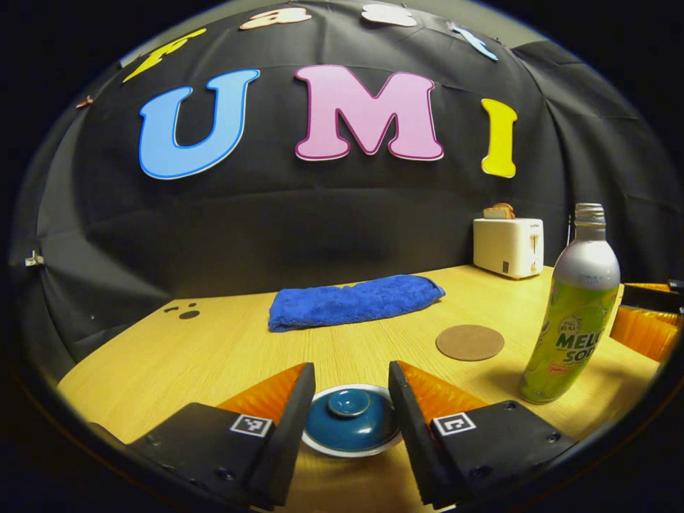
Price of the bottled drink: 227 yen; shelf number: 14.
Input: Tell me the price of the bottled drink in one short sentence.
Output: The bottled drink costs 227 yen.
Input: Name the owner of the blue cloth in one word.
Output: Unknown
Input: Would you say the surface at (340, 102) or the spot @ (350, 429) is farther from the camera?
Output: surface at (340, 102)
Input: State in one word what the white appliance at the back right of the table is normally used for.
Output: Toasting
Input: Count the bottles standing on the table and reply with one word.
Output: One
